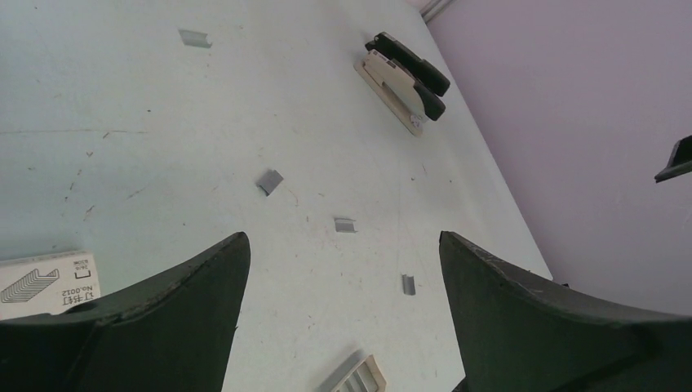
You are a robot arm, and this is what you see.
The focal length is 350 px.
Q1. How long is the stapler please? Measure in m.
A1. 0.170 m

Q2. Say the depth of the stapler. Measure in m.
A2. 0.524 m

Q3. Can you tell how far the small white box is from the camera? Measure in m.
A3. 0.181 m

